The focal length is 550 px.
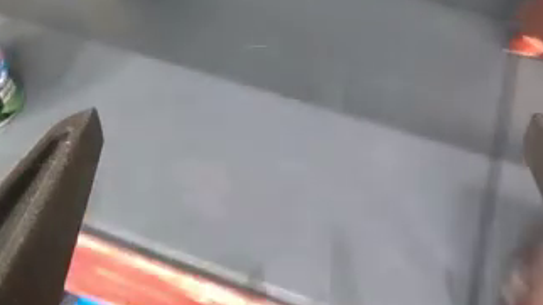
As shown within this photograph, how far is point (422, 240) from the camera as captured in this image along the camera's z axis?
33.7 centimetres

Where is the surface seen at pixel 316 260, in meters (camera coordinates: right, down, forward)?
(0.027, 0.064, 0.326)

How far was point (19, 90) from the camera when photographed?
0.385 m

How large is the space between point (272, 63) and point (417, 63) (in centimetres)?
11.4

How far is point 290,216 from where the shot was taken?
34.2 centimetres

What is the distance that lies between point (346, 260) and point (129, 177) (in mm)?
147

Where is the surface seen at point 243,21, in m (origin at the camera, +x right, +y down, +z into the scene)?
(-0.022, -0.108, 0.452)

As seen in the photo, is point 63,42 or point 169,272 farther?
point 63,42

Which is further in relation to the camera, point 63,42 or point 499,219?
point 63,42

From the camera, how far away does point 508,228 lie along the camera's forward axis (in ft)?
1.130

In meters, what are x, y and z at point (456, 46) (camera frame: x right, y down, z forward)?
(0.151, -0.086, 0.443)

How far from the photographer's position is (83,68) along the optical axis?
0.414 m

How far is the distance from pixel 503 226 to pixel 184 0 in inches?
12.08

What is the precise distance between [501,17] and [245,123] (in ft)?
0.797

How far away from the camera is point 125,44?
1.414 feet

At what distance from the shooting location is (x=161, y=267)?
326 millimetres

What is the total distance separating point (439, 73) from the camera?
16.66 inches

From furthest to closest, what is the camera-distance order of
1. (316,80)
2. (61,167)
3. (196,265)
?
(316,80) > (196,265) > (61,167)

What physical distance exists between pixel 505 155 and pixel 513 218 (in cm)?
5.0

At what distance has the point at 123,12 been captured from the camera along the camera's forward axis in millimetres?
456

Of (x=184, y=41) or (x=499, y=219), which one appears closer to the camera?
(x=499, y=219)

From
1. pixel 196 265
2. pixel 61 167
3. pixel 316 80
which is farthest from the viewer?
pixel 316 80

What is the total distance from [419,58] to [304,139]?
0.127 m
